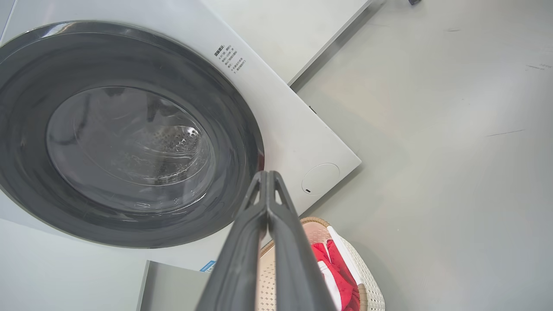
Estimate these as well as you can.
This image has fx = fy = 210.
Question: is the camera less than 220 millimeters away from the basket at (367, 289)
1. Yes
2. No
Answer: 2. No

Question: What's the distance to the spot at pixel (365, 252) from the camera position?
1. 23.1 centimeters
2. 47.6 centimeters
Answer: 2. 47.6 centimeters

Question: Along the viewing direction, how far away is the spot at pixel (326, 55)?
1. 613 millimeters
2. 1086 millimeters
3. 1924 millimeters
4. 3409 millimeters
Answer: 2. 1086 millimeters

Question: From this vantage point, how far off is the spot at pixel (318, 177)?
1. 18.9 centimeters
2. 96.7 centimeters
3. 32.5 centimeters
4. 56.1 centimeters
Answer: 4. 56.1 centimeters

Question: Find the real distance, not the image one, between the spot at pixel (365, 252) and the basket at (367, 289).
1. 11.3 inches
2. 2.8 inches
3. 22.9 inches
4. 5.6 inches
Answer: 4. 5.6 inches

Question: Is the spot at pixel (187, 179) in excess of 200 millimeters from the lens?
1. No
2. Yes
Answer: 2. Yes

